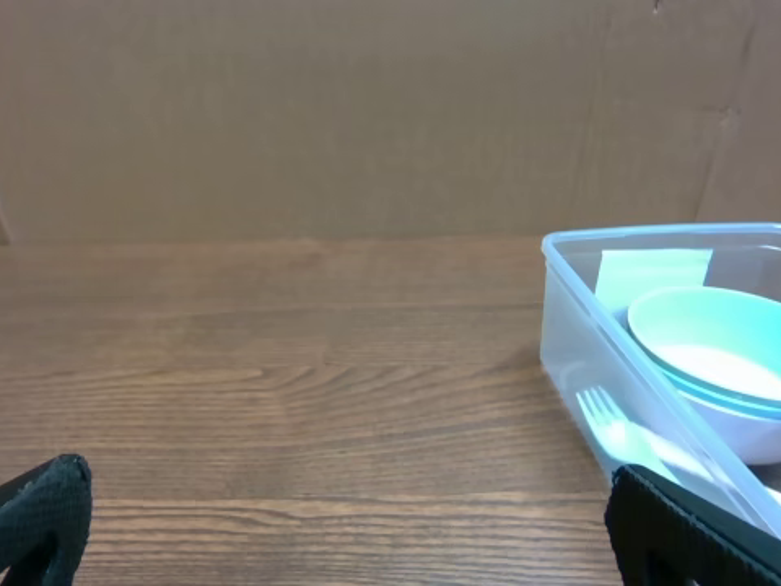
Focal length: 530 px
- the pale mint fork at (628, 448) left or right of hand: right
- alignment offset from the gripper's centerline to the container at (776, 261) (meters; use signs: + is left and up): [-0.296, -0.067]
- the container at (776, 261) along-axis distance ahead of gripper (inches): 10.5
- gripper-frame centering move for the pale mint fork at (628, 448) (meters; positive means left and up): [-0.145, -0.121]
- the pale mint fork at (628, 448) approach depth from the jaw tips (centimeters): 14.1
